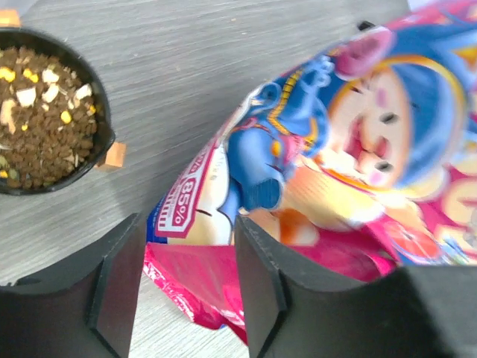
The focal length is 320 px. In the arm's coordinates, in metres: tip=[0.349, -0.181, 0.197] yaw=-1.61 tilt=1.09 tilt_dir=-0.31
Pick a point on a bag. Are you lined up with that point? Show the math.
Bag: pixel (355, 156)
Going straight down, the gripper lands at: (103, 223)
Error right in the picture: about 0.093 m
Error up in the picture: about 0.035 m
Picture right, in the arm's axes = (cos(yaw), sin(yaw)) = (cos(-1.61), sin(-1.61)) = (-0.039, -0.999)
Picture up, in the arm's axes = (-sin(yaw), cos(yaw)) = (0.999, -0.039)
Move = error right * picture right + error up * picture up = 0.093 * (-0.039, -0.999) + 0.035 * (0.999, -0.039) = (0.031, -0.094) m
Goal = tip + move = (0.349, -0.181) + (0.031, -0.094) = (0.380, -0.275) m
Length of the move = sqrt(0.031^2 + (-0.094)^2) = 0.099 m
Lined up (within 0.02 m)? 0.099 >= 0.02, so no
